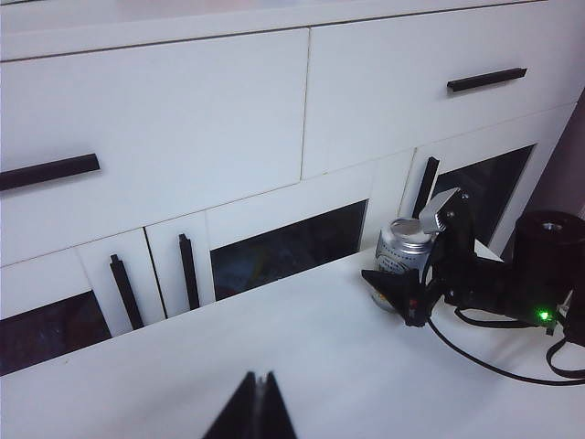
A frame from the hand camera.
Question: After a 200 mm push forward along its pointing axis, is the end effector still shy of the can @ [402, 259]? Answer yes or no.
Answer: Yes

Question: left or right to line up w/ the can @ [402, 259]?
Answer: Right

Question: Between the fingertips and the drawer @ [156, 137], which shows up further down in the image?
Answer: The fingertips

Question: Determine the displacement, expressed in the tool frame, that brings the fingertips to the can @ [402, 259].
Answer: Right 12.2 cm; down 18.6 cm; forward 32.5 cm

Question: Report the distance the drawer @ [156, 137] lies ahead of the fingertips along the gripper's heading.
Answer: 32.9 cm

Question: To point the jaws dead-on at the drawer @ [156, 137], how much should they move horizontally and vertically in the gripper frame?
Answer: Left 13.4 cm; down 4.7 cm

